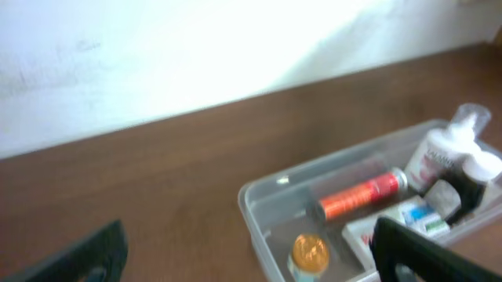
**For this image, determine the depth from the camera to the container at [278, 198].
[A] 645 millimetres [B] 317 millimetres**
B

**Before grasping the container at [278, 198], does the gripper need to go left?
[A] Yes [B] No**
B

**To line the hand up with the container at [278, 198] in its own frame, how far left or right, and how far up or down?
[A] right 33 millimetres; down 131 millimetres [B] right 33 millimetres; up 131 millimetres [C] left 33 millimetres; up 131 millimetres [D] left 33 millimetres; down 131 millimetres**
A

